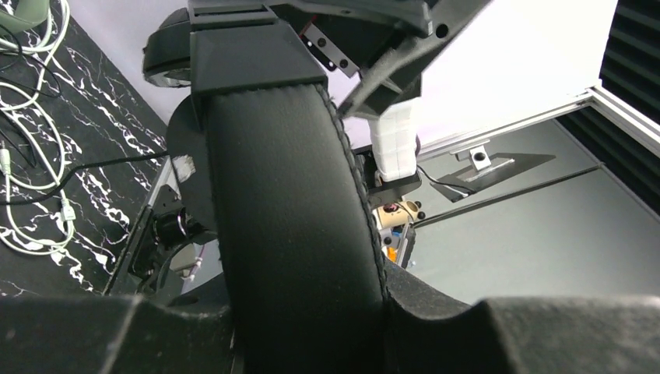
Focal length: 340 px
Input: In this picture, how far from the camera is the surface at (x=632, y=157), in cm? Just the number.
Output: 257.6
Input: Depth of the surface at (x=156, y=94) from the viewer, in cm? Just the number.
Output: 69.9
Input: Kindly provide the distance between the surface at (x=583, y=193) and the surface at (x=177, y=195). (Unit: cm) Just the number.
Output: 326.3
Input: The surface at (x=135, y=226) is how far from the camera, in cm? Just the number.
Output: 55.3
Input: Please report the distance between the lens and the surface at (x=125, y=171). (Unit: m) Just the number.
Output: 0.572
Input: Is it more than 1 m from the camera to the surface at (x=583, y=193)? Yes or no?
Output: Yes.
